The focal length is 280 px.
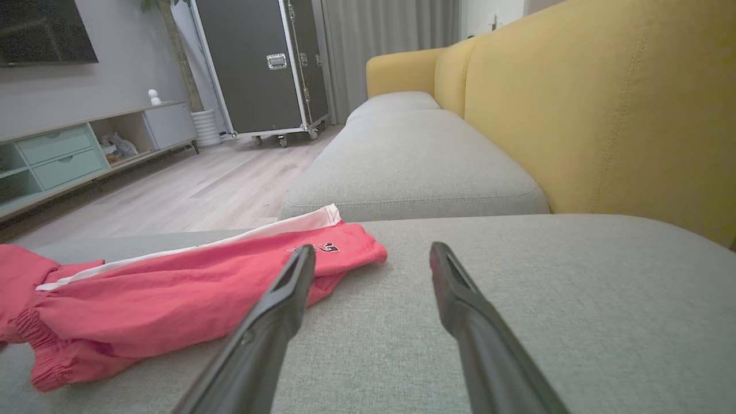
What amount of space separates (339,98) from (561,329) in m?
3.615

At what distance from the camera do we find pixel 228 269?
0.882 feet

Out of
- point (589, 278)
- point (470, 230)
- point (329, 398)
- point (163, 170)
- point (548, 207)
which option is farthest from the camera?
point (163, 170)

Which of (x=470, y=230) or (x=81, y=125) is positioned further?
(x=81, y=125)

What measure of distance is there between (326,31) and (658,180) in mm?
3496

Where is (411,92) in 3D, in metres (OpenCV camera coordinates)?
(0.357, -1.136, 2.340)

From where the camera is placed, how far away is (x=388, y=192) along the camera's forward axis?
1.833 feet

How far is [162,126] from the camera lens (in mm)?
2318

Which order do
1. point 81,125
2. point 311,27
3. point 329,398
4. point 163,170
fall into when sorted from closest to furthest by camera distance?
point 329,398 → point 81,125 → point 163,170 → point 311,27

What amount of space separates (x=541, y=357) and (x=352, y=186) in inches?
18.17

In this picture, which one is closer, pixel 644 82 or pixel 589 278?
pixel 589 278

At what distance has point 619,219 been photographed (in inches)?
14.55

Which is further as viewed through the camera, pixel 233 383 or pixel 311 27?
pixel 311 27

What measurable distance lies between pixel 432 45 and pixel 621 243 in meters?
3.430

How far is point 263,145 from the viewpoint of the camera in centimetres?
281.3

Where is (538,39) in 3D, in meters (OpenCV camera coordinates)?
(0.386, -0.431, 0.625)

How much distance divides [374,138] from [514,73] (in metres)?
0.420

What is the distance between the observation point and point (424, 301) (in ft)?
0.781

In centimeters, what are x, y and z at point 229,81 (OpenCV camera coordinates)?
(-117.0, -124.9, 236.0)

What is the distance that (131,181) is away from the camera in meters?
2.134

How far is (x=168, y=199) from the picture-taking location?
1698 mm

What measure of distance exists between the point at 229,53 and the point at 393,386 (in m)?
2.817

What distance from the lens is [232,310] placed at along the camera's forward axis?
21.2cm
